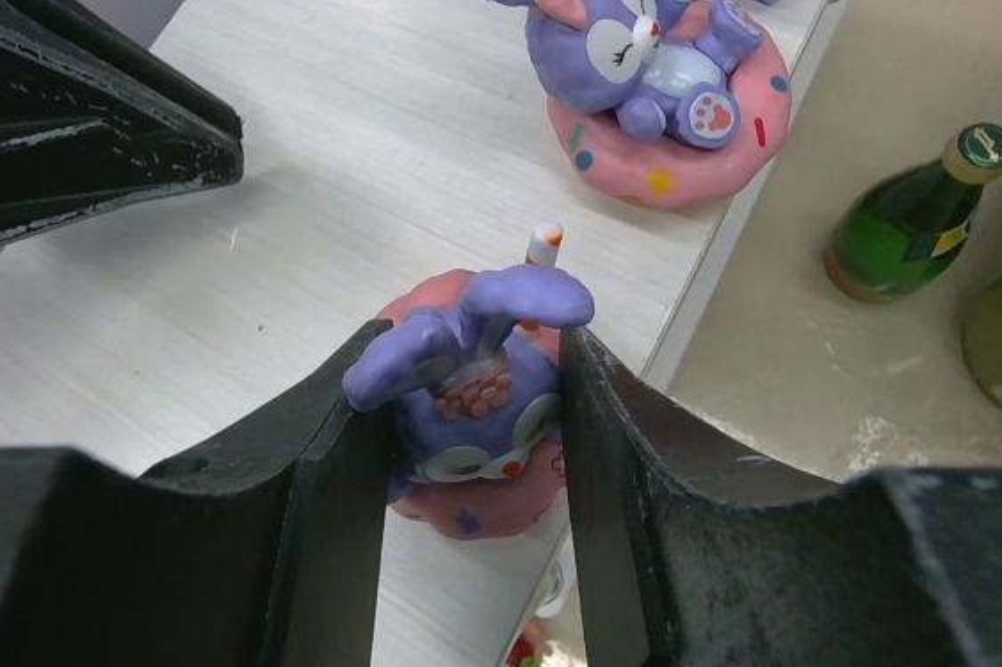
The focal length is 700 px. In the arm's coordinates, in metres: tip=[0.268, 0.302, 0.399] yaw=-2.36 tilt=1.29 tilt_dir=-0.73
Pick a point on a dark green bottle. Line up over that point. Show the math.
Dark green bottle: at (903, 232)
Where the gripper would land: (506, 372)
Gap right in the image ≈ 0.193 m
Gap up in the image ≈ 0.126 m
Image right, in the arm's axes = (cos(yaw), sin(yaw)) = (cos(-2.36), sin(-2.36)) = (-0.710, -0.704)
Image up, in the arm's axes = (-sin(yaw), cos(yaw)) = (0.704, -0.710)
Move = gap right × image right + gap up × image up = 0.193 × (-0.710, -0.704) + 0.126 × (0.704, -0.710) = (-0.048, -0.225) m
New position = tip + move = (0.268, 0.302) + (-0.048, -0.225) = (0.220, 0.077) m
Distance to move = √((-0.048)² + (-0.225)²) = 0.230 m
Lined up before moving (within 0.02 m)? 0.230 ≥ 0.02, so no
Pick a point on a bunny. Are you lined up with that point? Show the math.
Bunny: at (598, 22)
Where the gripper would land: (506, 372)
Gap right in the image ≈ 0.031 m
Gap up in the image ≈ 0.065 m
Image right, in the arm's axes = (cos(yaw), sin(yaw)) = (cos(-2.36), sin(-2.36)) = (-0.710, -0.704)
Image up, in the arm's axes = (-sin(yaw), cos(yaw)) = (0.704, -0.710)
Move = gap right × image right + gap up × image up = 0.031 × (-0.710, -0.704) + 0.065 × (0.704, -0.710) = (0.024, -0.068) m
New position = tip + move = (0.268, 0.302) + (0.024, -0.068) = (0.292, 0.234) m
Distance to move = √(0.024² + (-0.068)²) = 0.072 m
Lined up (within 0.02 m)? 0.072 ≥ 0.02, so no
